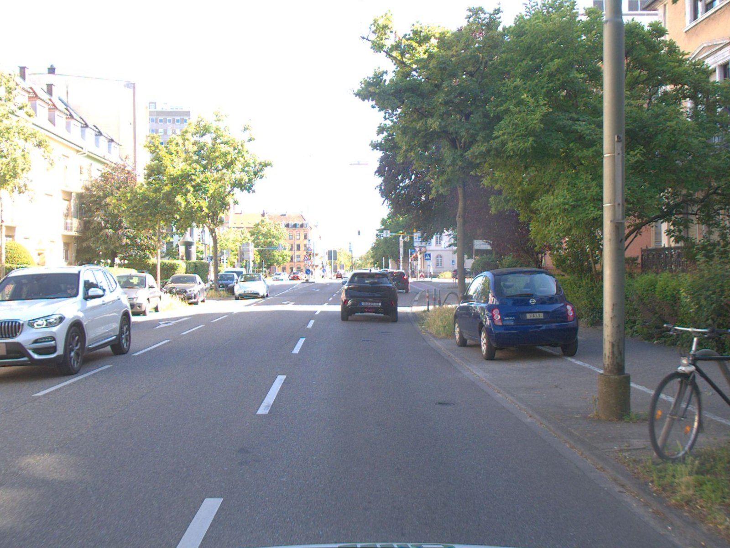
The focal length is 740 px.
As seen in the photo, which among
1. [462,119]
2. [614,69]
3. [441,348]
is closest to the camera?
[614,69]

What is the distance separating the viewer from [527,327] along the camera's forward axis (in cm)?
1251

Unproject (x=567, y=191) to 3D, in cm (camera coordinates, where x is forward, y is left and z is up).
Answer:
(1642, -451, 175)

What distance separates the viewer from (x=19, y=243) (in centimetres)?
4014

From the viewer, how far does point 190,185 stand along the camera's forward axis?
31396mm

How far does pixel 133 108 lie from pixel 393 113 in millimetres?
56589

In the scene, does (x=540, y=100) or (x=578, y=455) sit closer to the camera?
(x=578, y=455)

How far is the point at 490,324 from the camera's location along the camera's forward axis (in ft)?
41.7

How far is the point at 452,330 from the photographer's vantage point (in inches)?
692

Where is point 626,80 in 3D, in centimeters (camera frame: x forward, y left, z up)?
(781, -276, 195)

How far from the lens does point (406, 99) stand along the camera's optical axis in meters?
18.2

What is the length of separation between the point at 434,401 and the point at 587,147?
1059 centimetres

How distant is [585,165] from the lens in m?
19.8

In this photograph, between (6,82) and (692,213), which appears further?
(692,213)

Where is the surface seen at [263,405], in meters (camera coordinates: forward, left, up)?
(8.44, 1.16, -1.44)

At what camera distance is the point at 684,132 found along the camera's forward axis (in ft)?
53.1

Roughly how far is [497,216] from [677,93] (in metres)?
8.60

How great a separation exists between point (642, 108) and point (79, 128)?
4807 centimetres

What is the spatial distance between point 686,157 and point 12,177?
50.0 feet

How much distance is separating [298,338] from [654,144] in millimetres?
8710

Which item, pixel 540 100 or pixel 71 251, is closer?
pixel 540 100

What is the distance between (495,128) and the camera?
18643mm

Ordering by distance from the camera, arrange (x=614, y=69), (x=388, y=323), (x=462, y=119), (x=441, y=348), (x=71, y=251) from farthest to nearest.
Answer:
(x=71, y=251) > (x=388, y=323) > (x=462, y=119) > (x=441, y=348) > (x=614, y=69)
